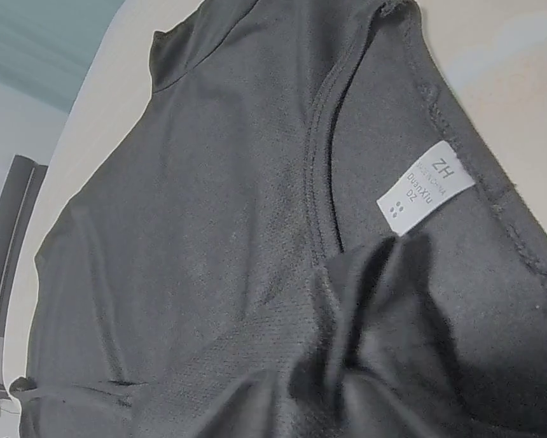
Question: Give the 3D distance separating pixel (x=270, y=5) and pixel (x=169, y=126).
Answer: About 125 mm

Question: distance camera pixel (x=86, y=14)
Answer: About 1576 mm

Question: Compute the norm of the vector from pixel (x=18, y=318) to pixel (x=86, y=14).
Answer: About 1775 mm

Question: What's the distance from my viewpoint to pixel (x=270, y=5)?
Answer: About 206 mm

